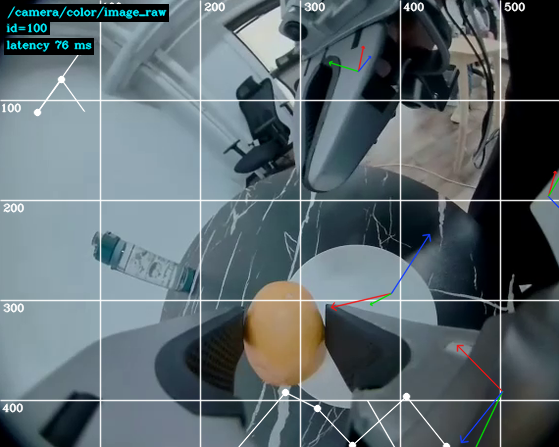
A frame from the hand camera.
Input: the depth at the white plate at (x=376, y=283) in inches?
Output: 4.5
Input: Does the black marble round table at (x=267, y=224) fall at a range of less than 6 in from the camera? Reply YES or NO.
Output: NO.
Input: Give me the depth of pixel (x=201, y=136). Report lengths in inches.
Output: 62.1
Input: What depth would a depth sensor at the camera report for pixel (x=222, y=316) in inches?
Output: 3.3
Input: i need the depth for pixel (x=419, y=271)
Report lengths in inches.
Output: 3.9
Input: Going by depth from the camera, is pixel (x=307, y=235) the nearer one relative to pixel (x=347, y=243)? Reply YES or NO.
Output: NO.
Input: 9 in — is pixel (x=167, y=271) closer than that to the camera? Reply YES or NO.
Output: NO.
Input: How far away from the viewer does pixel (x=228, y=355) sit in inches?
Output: 3.1
